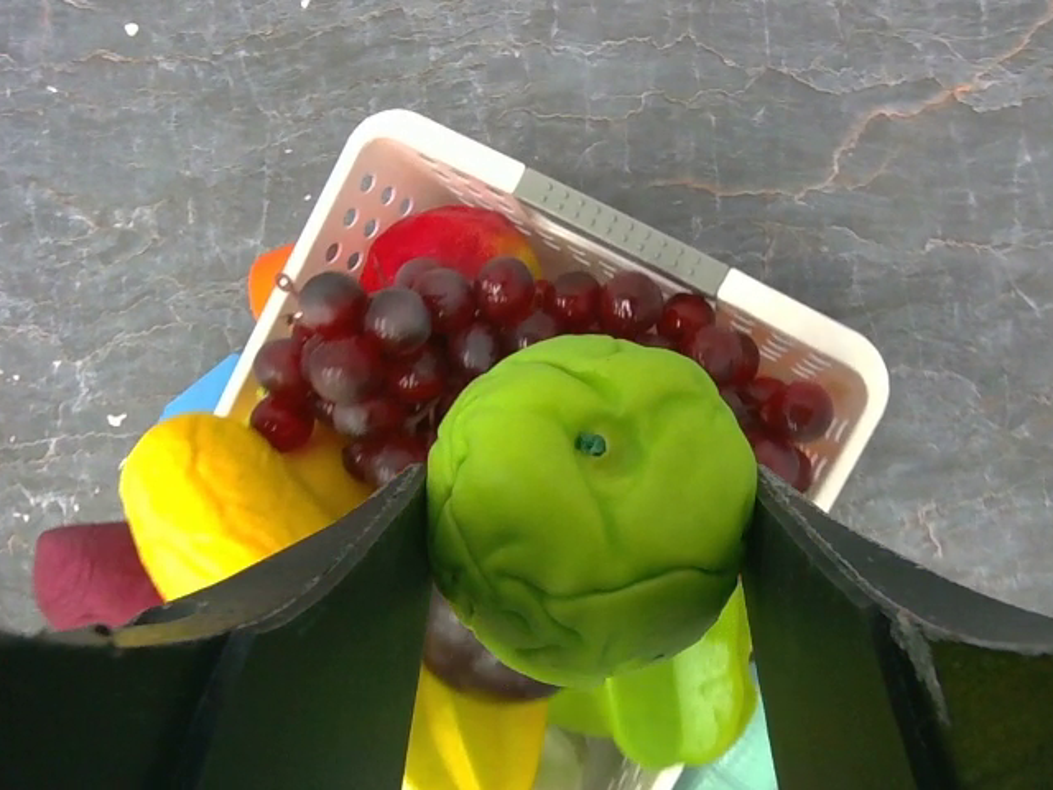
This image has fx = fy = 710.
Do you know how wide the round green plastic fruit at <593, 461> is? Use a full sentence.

The width across the round green plastic fruit at <593, 461> works out to 5.6 centimeters.

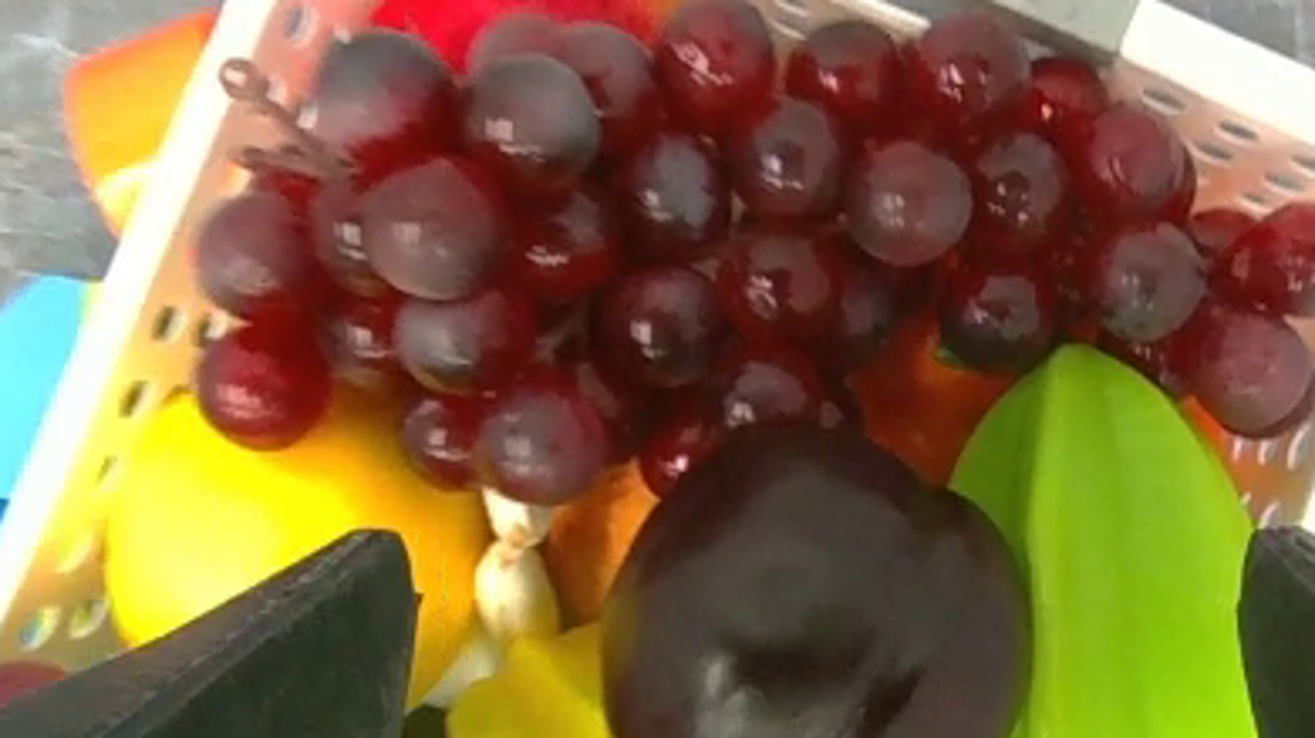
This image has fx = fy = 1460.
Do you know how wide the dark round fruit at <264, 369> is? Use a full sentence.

The width across the dark round fruit at <264, 369> works out to 2.1 centimeters.

